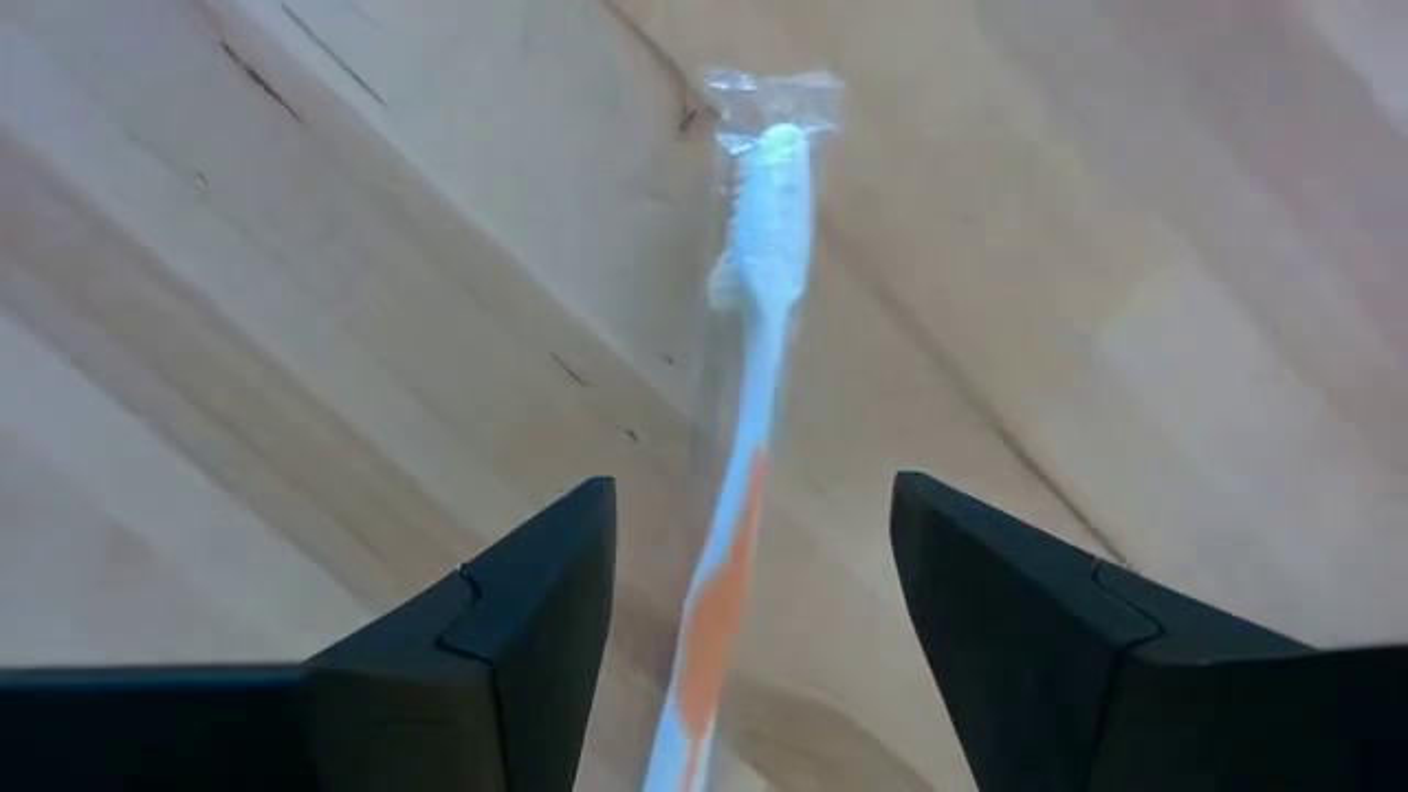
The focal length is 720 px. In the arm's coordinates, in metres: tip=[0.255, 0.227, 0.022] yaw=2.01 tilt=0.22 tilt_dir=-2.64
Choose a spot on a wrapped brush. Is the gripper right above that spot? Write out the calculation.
Wrapped brush: pixel (738, 441)
Going straight down, the gripper lands at: (756, 457)
Gap right in the image ≈ -0.004 m
Gap up in the image ≈ 0.003 m
Image right, in the arm's axes = (cos(yaw), sin(yaw)) = (cos(2.01), sin(2.01)) = (-0.425, 0.905)
Image up, in the arm's axes = (-sin(yaw), cos(yaw)) = (-0.905, -0.425)
Move = gap right × image right + gap up × image up = -0.004 × (-0.425, 0.905) + 0.003 × (-0.905, -0.425) = (-0.001, -0.005) m
Goal = tip + move = (0.255, 0.227) + (-0.001, -0.005) = (0.254, 0.222) m
Distance to move = √((-0.001)² + (-0.005)²) = 0.005 m
Lined up (within 0.02 m)? 0.005 < 0.02, so yes
